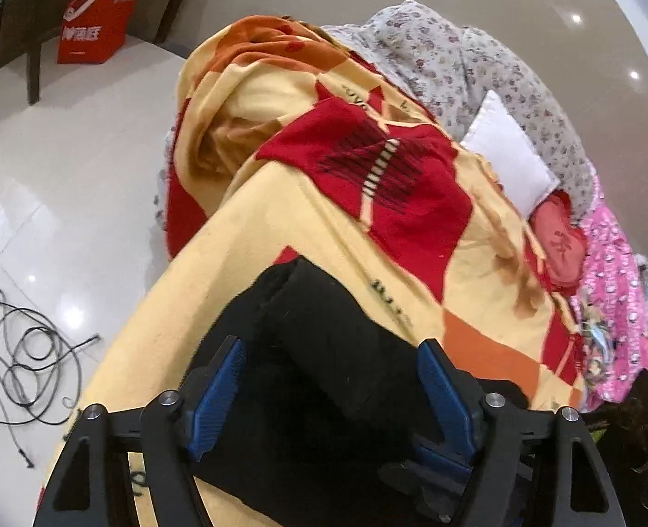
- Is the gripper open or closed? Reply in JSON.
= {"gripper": "open"}
- In this picture, how far from the camera is the point at [138, 316] in mm? Leave out the unit.
= 129
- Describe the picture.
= A two-fingered gripper with blue pads reaches over a pile of bedding, including a yellow, red and black blanket and a white pillow, on a shiny tiled floor with a coiled black cable to the left.
- Quick one: the white pillow at [510, 156] nearer the lens than the point at [302, 58]? Write 1 for yes and 0 for no.
= 0
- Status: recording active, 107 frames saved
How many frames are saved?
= 107 frames
- Is the gap between the camera and the floral quilt at [473, 63] smaller than 300 mm? Write 1 for yes and 0 for no.
= 0
- Report the point-to-point distance between the floral quilt at [473, 63] and the white pillow at [510, 156]. Answer in mm. Leave out the unit.
= 297
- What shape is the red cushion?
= Heart-shaped
